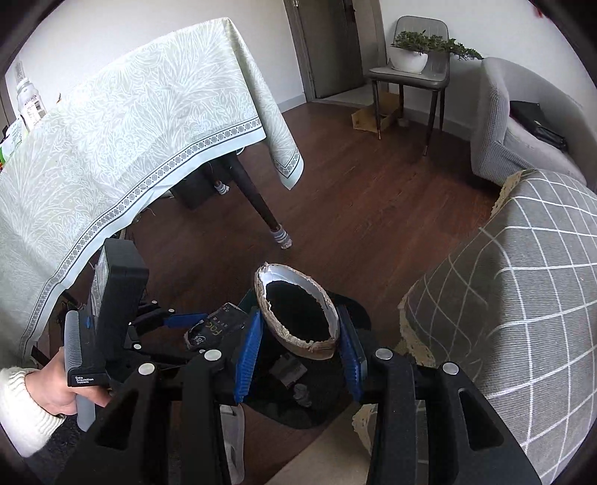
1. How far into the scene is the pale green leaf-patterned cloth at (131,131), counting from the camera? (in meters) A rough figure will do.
The depth is 0.27 m.
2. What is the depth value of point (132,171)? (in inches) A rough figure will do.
Around 12 in.
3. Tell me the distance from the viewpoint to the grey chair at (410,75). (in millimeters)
The camera is 788 mm from the grey chair at (410,75).
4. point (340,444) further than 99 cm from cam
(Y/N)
N
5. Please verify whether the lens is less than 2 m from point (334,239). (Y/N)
Y
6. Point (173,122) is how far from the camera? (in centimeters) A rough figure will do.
About 31 cm.
